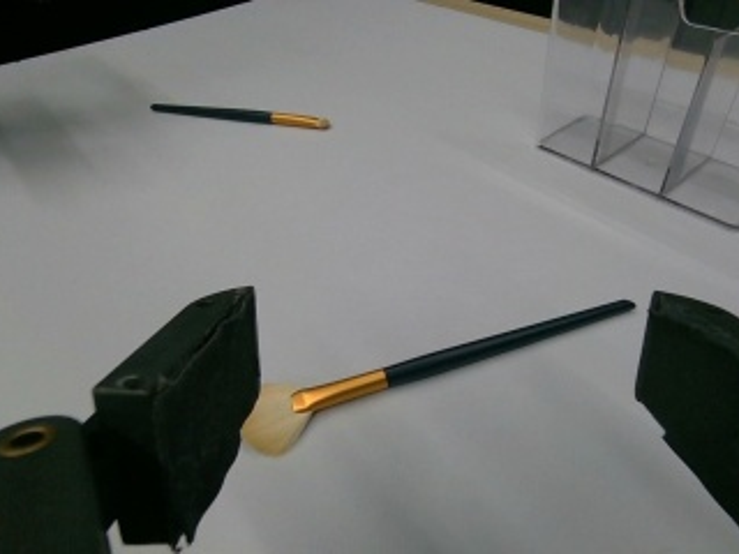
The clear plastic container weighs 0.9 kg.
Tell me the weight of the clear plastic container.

The clear plastic container weighs 0.9 kg.

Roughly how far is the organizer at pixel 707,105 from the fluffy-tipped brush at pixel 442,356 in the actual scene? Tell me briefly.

Around 167 mm.

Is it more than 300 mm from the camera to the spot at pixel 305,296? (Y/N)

N

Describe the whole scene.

Two brushes with dark handles and gold-coloured metal collars lie on a white surface, the nearer one with a pale, fan-shaped tip. A clear plastic container with dividers stands at the upper right. The dark jaws of a gripper are open on either side of the nearer brush.

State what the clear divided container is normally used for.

Holding and sorting small items

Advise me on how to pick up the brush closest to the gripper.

Grip it gently by the handle so the soft bristles don't get bent or crushed.

